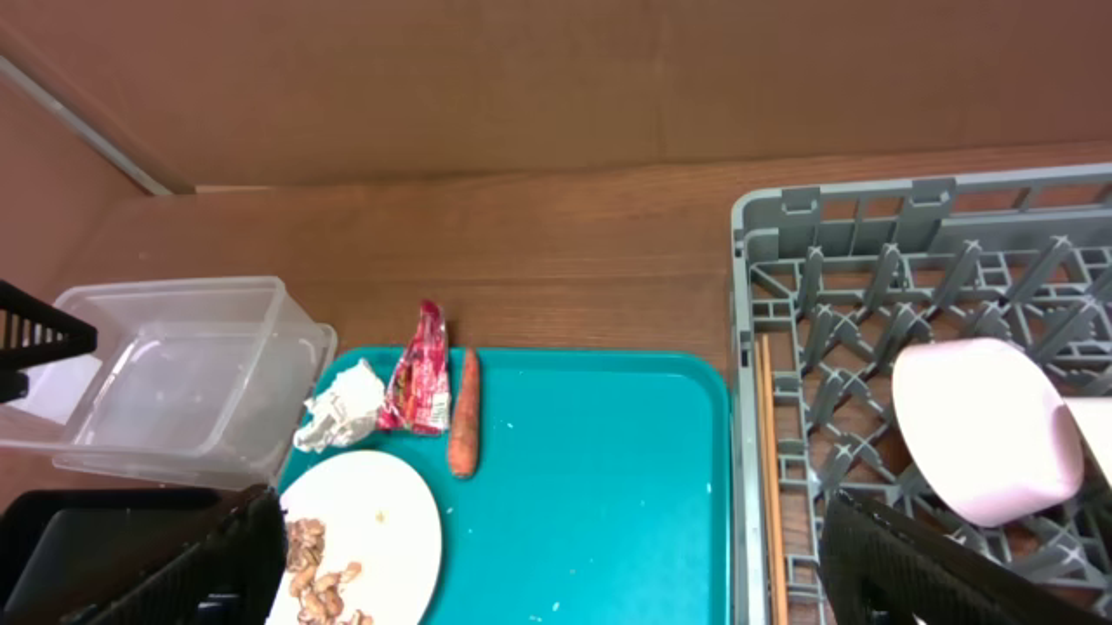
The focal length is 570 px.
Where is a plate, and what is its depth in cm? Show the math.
Pixel: (360, 492)
Opposite edges: (321, 567), (437, 509)
Size in the image = √((437 − 321)² + (567 − 509)²) = 130 px
Actual size ≈ 11.4 cm
Distance = focal length × actual size ÷ size in the image = 570 × 11.4 ÷ 130 = 50.0 cm
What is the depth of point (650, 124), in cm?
60.4
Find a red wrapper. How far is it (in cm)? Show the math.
Pixel: (419, 393)
Opposite edges: (411, 429), (430, 302)
Size in the image = √((430 − 411)² + (429 − 302)²) = 128 px
Actual size ≈ 12.5 cm
Distance = focal length × actual size ÷ size in the image = 570 × 12.5 ÷ 128 = 55.7 cm
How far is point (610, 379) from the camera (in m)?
0.519
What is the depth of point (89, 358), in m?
0.659
